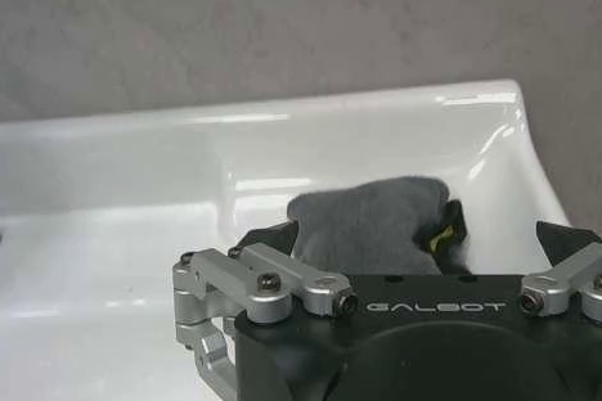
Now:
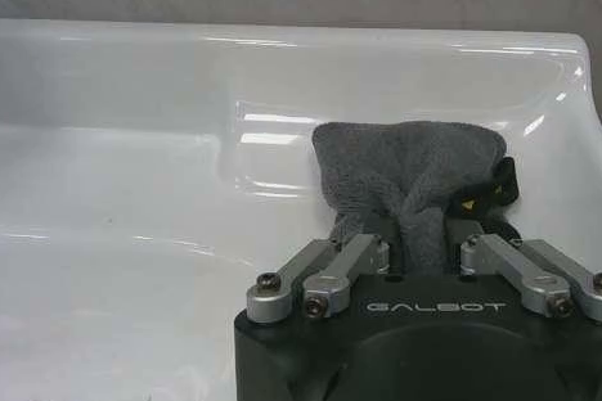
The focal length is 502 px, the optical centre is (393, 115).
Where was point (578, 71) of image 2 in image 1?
[517, 112]
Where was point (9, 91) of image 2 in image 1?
[26, 185]
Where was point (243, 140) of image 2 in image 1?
[237, 205]
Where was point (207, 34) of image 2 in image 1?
[197, 115]
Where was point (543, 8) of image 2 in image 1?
[481, 61]
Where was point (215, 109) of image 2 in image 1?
[210, 180]
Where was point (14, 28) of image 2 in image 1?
[27, 130]
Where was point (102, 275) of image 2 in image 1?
[127, 338]
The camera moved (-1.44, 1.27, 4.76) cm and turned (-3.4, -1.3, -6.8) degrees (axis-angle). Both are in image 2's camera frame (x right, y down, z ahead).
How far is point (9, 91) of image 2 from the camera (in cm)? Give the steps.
Match in image 1: (26, 185)
Lens distortion: small
Without the rotation = (26, 185) rotated by (3.4, 1.3, 6.8) degrees = (41, 112)
Disparity in x = 41 - 9 = 32 px
Pixels from centre = 41 - 393 = -352 px
Depth = (focal length * move right - pixels from centre * move ahead) / disparity = (502 * (-1.44) - (-352) * 4.76) / 32 = (-722.88 - (-1675.52)) / 32 = 952.64 / 32 = 29.8 cm
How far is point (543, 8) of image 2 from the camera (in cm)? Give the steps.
Match in image 1: (481, 61)
Lens distortion: small
Without the rotation = (481, 61) rotated by (3.4, 1.3, 6.8) degrees = (501, 42)
Disparity in x = 501 - 543 = -42 px
Pixels from centre = 501 - 393 = 108 px
Depth = (focal length * move right - pixels from centre * move ahead) / disparity = (502 * (-1.44) - 108 * 4.76) / (-42) = (-722.88 - 514.08) / (-42) = -1236.96 / (-42) = 29.5 cm
